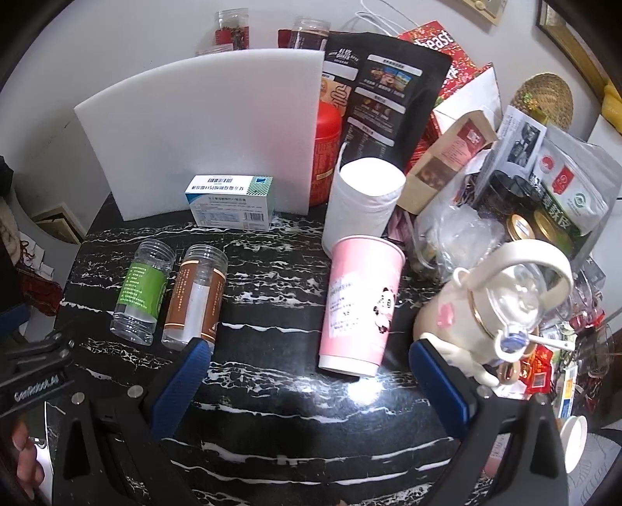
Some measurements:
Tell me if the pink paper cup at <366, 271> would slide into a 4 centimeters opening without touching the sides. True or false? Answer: false
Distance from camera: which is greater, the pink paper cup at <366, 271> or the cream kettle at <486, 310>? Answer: The pink paper cup is the farther one.
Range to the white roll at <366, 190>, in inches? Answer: Approximately 8.8 inches.
